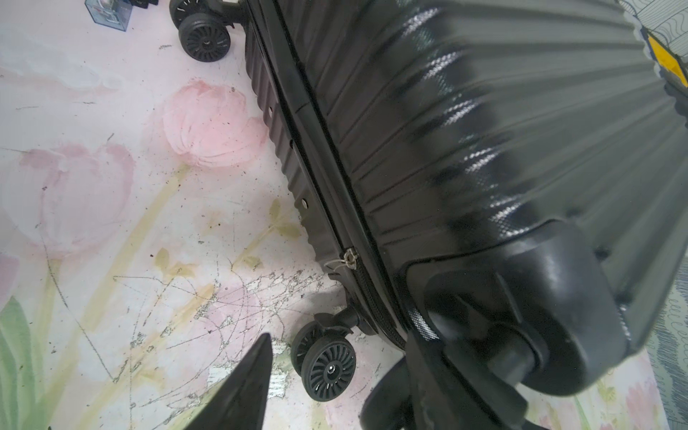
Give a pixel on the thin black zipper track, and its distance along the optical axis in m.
(369, 294), 0.159 m
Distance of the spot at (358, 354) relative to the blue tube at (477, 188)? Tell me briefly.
I can't see the blue tube here.
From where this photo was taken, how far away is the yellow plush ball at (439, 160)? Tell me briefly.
No yellow plush ball in view, so I can't say.
